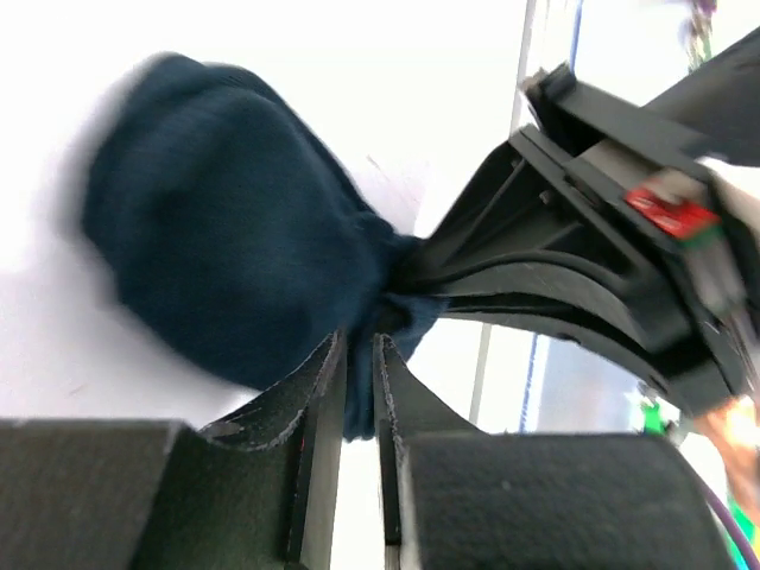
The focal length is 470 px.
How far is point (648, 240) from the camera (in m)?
0.098
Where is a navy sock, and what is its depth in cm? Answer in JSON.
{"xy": [226, 226], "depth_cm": 13.2}
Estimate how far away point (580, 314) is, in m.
0.141
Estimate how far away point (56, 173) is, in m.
0.108
